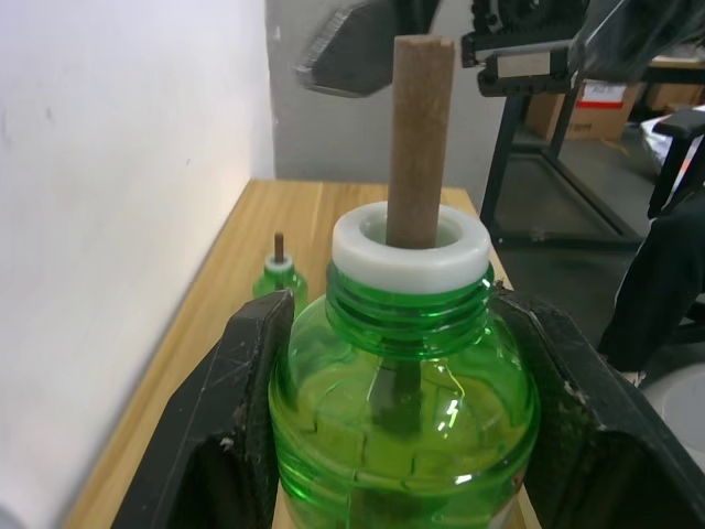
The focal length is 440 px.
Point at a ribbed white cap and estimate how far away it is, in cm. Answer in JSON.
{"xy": [446, 267], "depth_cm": 6.0}
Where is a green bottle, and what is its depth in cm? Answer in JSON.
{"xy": [280, 276], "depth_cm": 33.2}
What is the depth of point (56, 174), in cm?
22.3
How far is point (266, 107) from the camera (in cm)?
65.3
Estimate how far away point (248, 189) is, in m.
0.570
